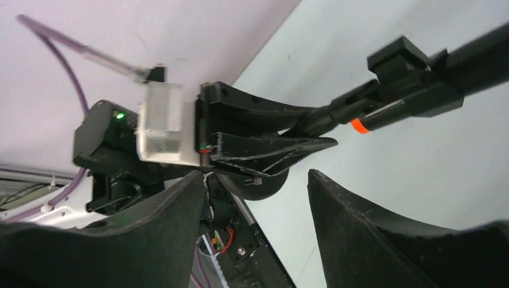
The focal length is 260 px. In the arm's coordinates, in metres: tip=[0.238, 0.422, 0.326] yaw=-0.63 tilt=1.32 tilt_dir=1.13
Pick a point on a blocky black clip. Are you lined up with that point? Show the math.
Blocky black clip: at (415, 90)
Spot straight below the gripper: (383, 218)
Error right in the image ≈ 0.084 m
Error up in the image ≈ 0.059 m
Image right, in the arm's axes = (cos(yaw), sin(yaw)) = (cos(-0.63), sin(-0.63)) = (0.808, -0.589)
Image up, in the arm's axes = (-sin(yaw), cos(yaw)) = (0.589, 0.808)
Move = error right × image right + error up × image up = 0.084 × (0.808, -0.589) + 0.059 × (0.589, 0.808) = (0.103, -0.002) m
Goal = tip + move = (0.238, 0.422) + (0.103, -0.002) = (0.341, 0.420) m
Length of the move = √(0.103² + (-0.002)²) = 0.103 m
Lined up (within 0.02 m)? 0.103 ≥ 0.02, so no
